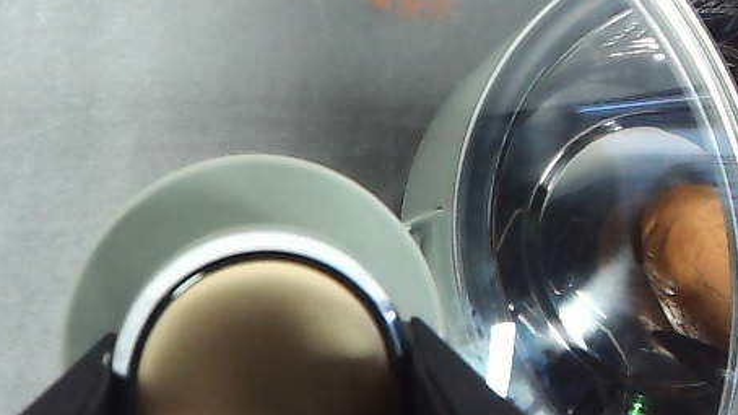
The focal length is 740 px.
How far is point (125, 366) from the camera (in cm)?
10.7
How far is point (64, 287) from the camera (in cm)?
41.8
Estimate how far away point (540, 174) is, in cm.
36.7
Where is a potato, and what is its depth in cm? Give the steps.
Pixel: (690, 259)
Edges: (678, 186), (694, 337)
Apparent size = √((694 − 678)² + (337 − 186)²) = 152 px
Actual size ≈ 6.6 cm
Distance = focal length × actual size / apparent size = 740 × 6.6 / 152 = 32.1 cm
